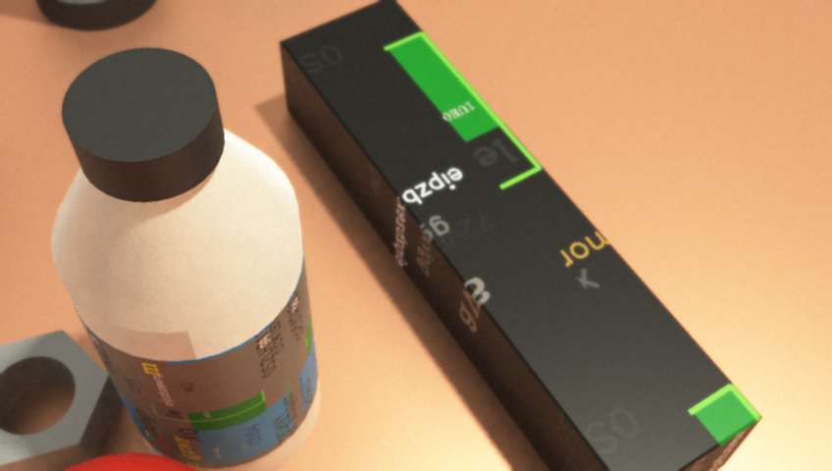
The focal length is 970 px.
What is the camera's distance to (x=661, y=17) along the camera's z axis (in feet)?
1.344

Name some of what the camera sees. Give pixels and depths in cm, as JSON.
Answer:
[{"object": "nut", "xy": [83, 417], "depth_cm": 28.0}]

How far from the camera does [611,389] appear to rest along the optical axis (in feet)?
0.889

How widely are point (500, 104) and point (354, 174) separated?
0.076 metres

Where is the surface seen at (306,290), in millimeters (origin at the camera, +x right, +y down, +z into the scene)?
(-28, 14, 251)

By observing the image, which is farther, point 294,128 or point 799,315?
point 294,128

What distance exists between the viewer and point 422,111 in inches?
12.84

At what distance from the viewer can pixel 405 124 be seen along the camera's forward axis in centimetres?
32.3

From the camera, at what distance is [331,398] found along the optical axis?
308 millimetres

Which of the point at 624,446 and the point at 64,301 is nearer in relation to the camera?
the point at 624,446

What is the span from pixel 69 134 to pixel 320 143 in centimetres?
17.1

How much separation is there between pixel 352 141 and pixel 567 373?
10.6cm

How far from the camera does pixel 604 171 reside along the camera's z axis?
0.363 m

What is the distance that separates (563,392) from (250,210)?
0.355 ft

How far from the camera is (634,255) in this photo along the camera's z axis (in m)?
0.342

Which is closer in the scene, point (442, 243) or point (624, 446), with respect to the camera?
point (624, 446)

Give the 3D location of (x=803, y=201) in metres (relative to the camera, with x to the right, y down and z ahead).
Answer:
(0.142, -0.012, 0.357)

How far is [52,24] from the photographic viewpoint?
0.397 metres
